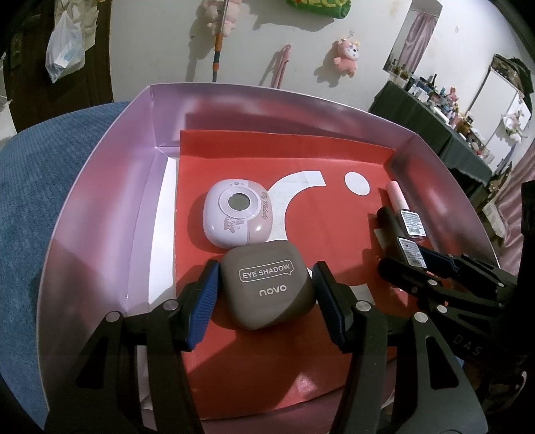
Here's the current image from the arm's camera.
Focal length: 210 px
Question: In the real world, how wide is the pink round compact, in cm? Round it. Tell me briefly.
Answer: 4 cm, roughly.

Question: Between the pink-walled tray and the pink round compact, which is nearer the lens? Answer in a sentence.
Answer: I'd say the pink-walled tray.

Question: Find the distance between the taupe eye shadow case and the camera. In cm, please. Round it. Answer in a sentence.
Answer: The depth is 10 cm.

